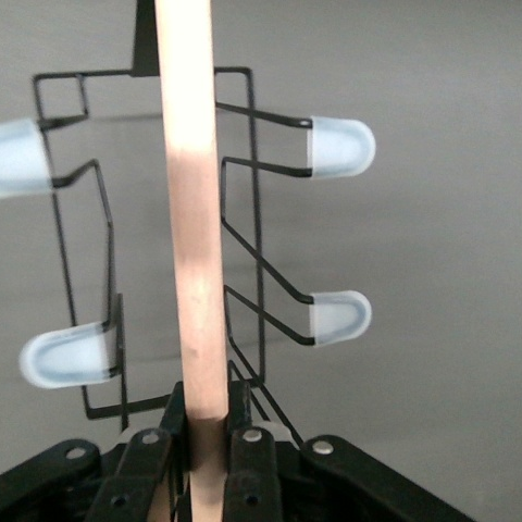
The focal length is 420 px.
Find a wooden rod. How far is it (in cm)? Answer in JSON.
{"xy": [184, 22], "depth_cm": 10.3}
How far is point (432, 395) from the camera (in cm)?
54.0
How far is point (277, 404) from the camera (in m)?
0.50
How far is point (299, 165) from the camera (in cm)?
41.7
